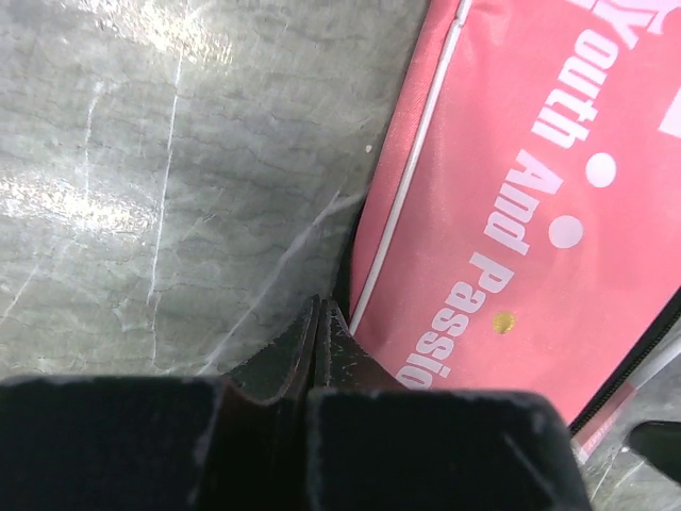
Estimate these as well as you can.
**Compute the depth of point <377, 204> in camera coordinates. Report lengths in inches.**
5.7 in.

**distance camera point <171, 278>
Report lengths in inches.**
5.7 in.

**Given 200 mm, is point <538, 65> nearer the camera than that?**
Yes.

